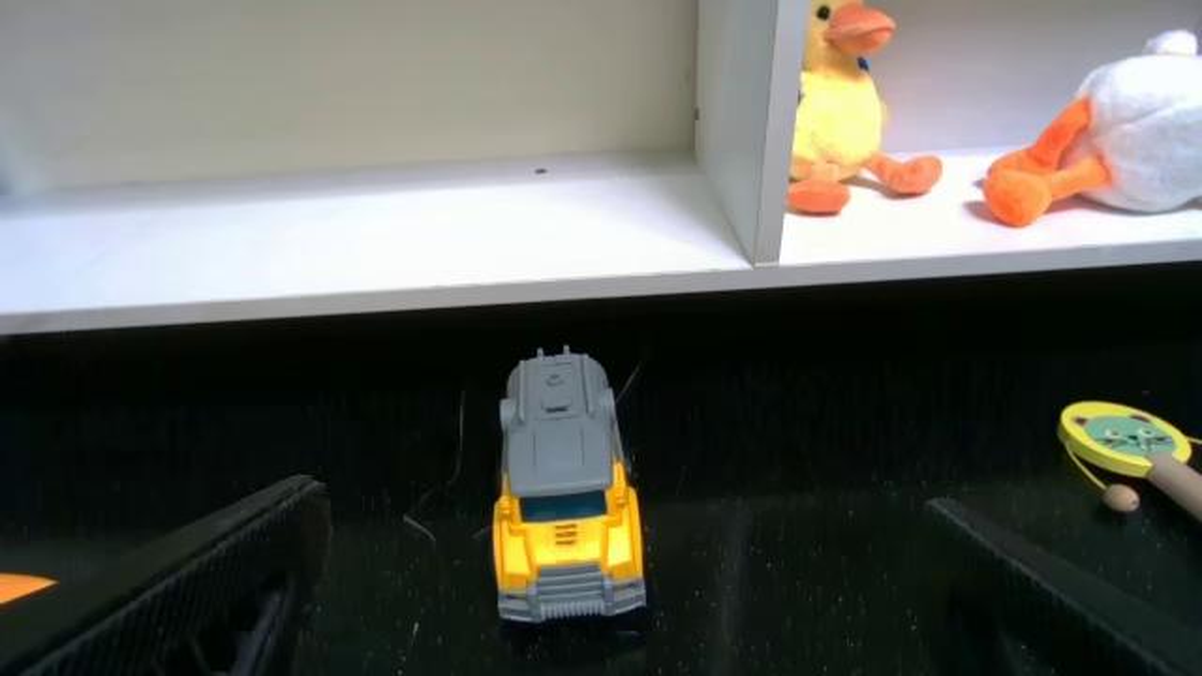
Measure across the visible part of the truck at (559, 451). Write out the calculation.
Real size ≈ 10.7 cm
Endpoints: (552, 356), (573, 616)
Apparent size = √((573 − 552)² + (616 − 356)²) = 261 px
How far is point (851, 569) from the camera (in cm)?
25.5
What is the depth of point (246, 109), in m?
0.434
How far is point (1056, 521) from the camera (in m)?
0.269
